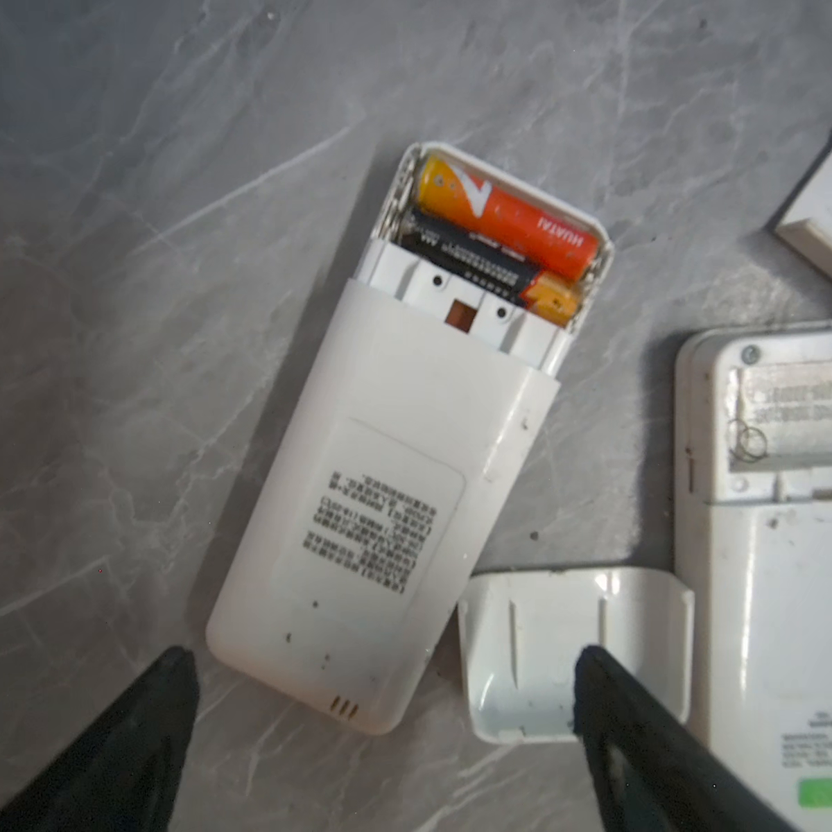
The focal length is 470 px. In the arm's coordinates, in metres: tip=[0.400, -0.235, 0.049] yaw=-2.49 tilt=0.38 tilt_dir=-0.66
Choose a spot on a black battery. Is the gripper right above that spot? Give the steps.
Black battery: pixel (478, 266)
Going straight down, the gripper lands at: (389, 630)
Gap right in the image ≈ 0.019 m
Gap up in the image ≈ 0.080 m
Image right, in the arm's axes = (cos(yaw), sin(yaw)) = (cos(-2.49), sin(-2.49)) = (-0.795, -0.606)
Image up, in the arm's axes = (-sin(yaw), cos(yaw)) = (0.606, -0.795)
Move = gap right × image right + gap up × image up = 0.019 × (-0.795, -0.606) + 0.080 × (0.606, -0.795) = (0.033, -0.075) m
Target = tip + move = (0.400, -0.235) + (0.033, -0.075) = (0.433, -0.310) m
Distance to move = √(0.033² + (-0.075)²) = 0.082 m
Lined up (within 0.02 m)? 0.082 ≥ 0.02, so no
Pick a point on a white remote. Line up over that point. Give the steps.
White remote: pixel (385, 505)
Going straight down, the gripper lands at: (389, 630)
Gap right in the image ≈ -0.001 m
Gap up in the image ≈ 0.028 m
Image right, in the arm's axes = (cos(yaw), sin(yaw)) = (cos(-2.49), sin(-2.49)) = (-0.795, -0.606)
Image up, in the arm's axes = (-sin(yaw), cos(yaw)) = (0.606, -0.795)
Move = gap right × image right + gap up × image up = -0.001 × (-0.795, -0.606) + 0.028 × (0.606, -0.795) = (0.018, -0.022) m
Target = tip + move = (0.400, -0.235) + (0.018, -0.022) = (0.418, -0.257) m
Distance to move = √(0.018² + (-0.022)²) = 0.028 m
Lined up to begin with (within 0.02 m)? 0.028 ≥ 0.02, so no
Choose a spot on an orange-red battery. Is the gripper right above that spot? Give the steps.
Orange-red battery: pixel (512, 215)
Going straight down, the gripper lands at: (389, 630)
Gap right in the image ≈ 0.027 m
Gap up in the image ≈ 0.090 m
Image right, in the arm's axes = (cos(yaw), sin(yaw)) = (cos(-2.49), sin(-2.49)) = (-0.795, -0.606)
Image up, in the arm's axes = (-sin(yaw), cos(yaw)) = (0.606, -0.795)
Move = gap right × image right + gap up × image up = 0.027 × (-0.795, -0.606) + 0.090 × (0.606, -0.795) = (0.033, -0.088) m
Target = tip + move = (0.400, -0.235) + (0.033, -0.088) = (0.433, -0.323) m
Distance to move = √(0.033² + (-0.088)²) = 0.094 m
Lined up (within 0.02 m)? 0.094 ≥ 0.02, so no
